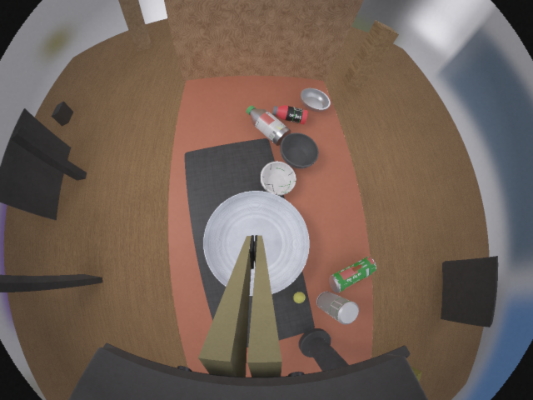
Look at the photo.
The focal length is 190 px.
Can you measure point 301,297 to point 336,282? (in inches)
3.7in.
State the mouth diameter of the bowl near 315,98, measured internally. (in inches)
4.0in.
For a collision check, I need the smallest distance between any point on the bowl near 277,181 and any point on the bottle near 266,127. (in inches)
2.4in.
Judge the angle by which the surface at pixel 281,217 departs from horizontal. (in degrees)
31 deg.
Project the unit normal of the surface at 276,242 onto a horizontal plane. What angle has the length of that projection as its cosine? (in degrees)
90 deg.
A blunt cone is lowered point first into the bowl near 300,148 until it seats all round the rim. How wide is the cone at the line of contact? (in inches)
4.1in.
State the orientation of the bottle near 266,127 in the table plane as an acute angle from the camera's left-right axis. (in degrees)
46 deg.
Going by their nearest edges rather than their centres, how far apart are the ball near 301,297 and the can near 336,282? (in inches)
3.1in.
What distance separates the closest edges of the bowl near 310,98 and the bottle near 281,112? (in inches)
1.1in.
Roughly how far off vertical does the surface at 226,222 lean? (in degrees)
59 deg.
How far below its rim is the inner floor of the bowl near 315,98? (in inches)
1.1in.
